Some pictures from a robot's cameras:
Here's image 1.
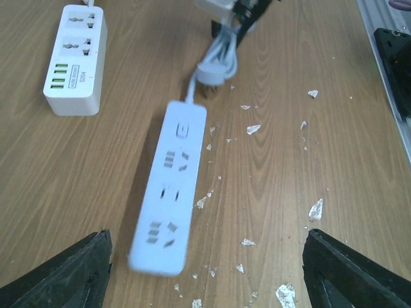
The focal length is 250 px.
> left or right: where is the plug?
left
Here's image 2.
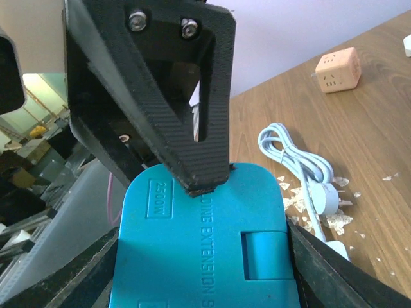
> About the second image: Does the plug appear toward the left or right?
right
